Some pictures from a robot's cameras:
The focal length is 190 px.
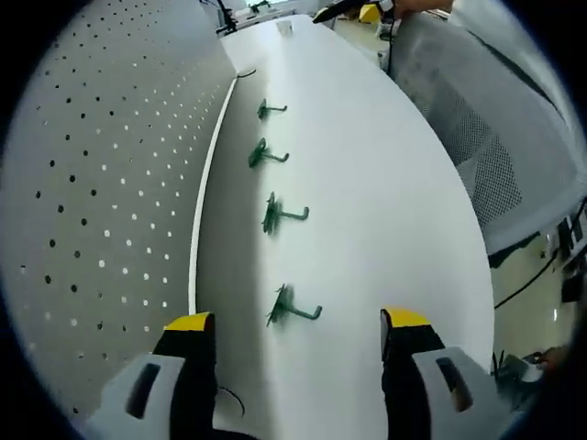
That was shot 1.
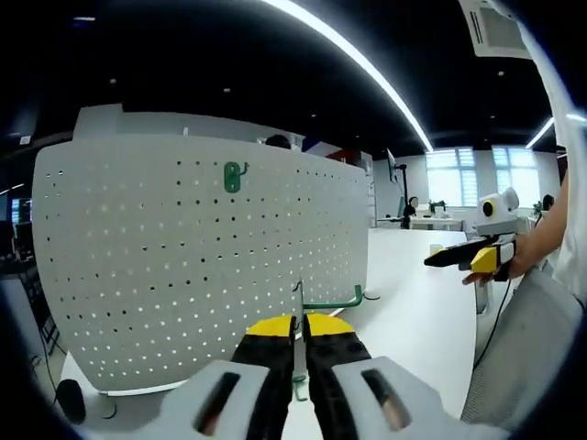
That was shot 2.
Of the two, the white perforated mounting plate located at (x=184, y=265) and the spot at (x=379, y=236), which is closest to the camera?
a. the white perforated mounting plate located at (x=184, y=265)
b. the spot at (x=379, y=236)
a.
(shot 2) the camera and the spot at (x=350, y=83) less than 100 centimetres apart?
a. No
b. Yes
a.
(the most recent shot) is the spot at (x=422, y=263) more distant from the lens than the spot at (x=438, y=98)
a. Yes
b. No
b.
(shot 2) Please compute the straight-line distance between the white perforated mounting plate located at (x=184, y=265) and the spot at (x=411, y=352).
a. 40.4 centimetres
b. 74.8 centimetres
a.
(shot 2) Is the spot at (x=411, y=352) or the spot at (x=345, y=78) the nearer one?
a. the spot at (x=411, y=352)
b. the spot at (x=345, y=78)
a.
